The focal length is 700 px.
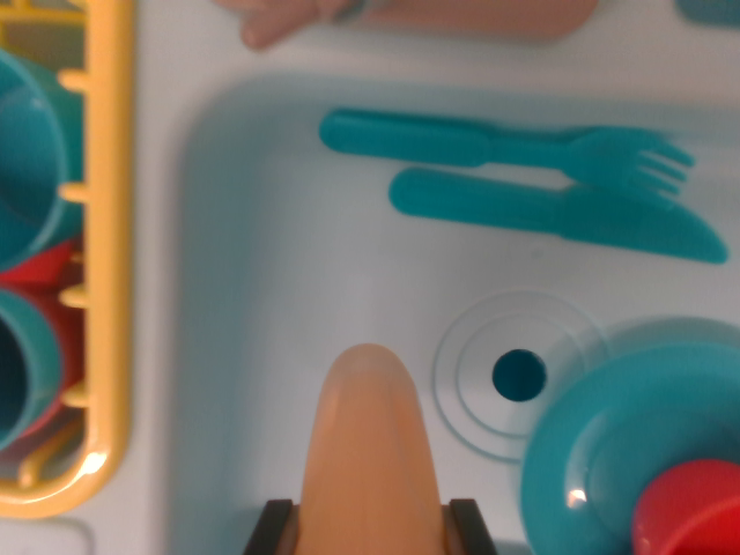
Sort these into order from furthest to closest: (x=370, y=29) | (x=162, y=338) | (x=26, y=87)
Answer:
(x=26, y=87), (x=162, y=338), (x=370, y=29)

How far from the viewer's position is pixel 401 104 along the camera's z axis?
0.19 meters

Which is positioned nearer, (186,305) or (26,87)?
(186,305)

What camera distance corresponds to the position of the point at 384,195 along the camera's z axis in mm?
226

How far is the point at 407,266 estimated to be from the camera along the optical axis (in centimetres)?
23.0

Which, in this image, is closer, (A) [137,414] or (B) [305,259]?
(A) [137,414]

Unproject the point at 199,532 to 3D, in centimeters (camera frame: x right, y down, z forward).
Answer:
(-5.2, 7.4, 21.2)

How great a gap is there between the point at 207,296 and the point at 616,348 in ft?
0.43

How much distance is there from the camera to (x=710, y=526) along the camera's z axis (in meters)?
0.23

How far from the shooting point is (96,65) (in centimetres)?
15.6

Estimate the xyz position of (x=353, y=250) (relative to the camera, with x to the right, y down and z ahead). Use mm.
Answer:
(-7, -11, 230)

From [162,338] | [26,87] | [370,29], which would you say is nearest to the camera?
[370,29]

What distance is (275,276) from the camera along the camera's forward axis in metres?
0.23

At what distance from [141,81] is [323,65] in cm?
4.1

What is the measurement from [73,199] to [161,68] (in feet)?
0.12

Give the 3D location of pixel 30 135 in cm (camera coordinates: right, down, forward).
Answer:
(-10.1, -4.4, 20.9)

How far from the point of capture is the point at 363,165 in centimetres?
22.4

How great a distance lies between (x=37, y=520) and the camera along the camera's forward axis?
0.18 metres

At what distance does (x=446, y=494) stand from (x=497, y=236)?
9.1 centimetres

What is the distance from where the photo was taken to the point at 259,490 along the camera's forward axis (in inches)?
9.65

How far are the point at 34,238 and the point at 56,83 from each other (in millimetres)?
53

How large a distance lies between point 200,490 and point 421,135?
125 millimetres

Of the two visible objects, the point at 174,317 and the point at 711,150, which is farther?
the point at 711,150
